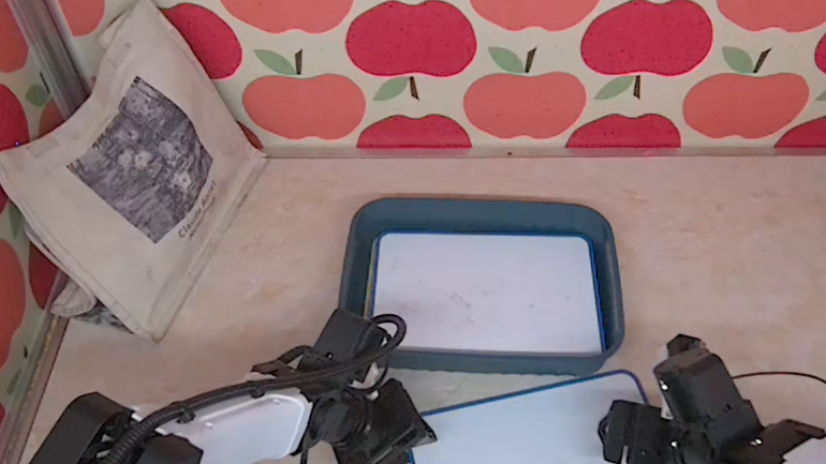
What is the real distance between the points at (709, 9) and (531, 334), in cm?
51.2
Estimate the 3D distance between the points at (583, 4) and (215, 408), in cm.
76.6
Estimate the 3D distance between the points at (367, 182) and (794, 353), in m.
0.64
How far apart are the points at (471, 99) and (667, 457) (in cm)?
62.4
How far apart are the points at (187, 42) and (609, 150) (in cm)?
66.1
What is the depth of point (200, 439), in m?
0.52
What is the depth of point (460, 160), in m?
1.25
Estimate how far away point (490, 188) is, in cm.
119.4
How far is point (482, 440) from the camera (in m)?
0.95
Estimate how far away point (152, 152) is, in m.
1.05
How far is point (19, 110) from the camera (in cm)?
105.8
